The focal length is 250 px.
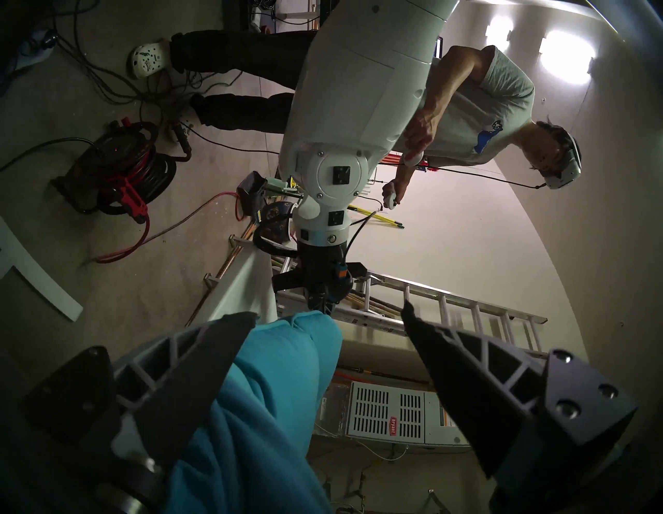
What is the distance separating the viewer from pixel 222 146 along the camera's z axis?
59.29 inches

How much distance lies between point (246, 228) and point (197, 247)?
648 millimetres

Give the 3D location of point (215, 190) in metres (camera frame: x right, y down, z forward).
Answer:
(-0.692, -0.377, 1.519)

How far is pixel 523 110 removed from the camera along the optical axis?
835mm

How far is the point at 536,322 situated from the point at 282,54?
103.46 inches

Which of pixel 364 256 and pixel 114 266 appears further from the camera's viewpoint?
pixel 364 256

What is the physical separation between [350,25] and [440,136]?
0.958m

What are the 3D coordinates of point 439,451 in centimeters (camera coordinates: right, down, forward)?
(85.8, 153.3, 165.3)

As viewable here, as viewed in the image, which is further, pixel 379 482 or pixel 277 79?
pixel 379 482

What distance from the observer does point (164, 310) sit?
1203mm

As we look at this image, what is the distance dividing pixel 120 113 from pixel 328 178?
99.6cm

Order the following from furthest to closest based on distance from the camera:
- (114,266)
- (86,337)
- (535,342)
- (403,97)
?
(535,342), (114,266), (86,337), (403,97)

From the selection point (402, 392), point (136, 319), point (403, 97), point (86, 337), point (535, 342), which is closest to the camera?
point (403, 97)

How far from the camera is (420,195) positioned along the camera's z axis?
10.192 feet

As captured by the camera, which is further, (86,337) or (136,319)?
(136,319)

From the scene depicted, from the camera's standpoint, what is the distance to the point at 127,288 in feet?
3.109

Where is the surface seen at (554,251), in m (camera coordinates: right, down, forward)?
(2.557, 0.013, 2.462)

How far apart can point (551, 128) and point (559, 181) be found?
0.219m

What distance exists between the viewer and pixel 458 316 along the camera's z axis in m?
1.952

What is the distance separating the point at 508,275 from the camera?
229.0 centimetres

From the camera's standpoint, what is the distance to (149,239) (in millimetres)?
1049

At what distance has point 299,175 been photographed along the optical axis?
28.4cm

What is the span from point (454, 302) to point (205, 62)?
7.091 feet
